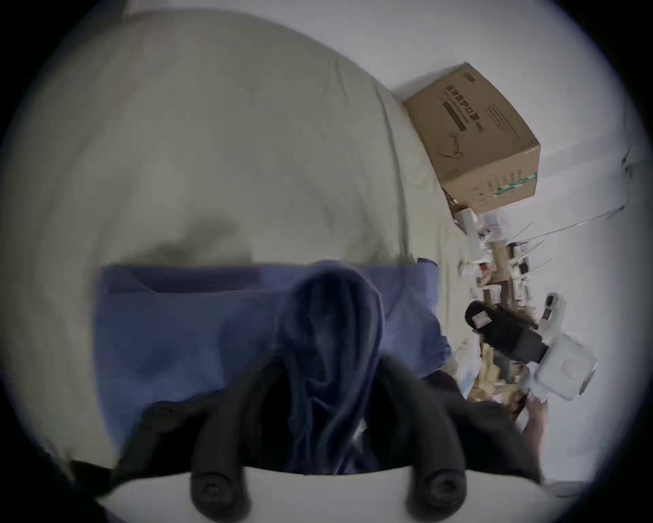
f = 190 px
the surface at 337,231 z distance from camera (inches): 8.8
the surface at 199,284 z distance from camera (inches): 4.7
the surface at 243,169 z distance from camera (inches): 6.4
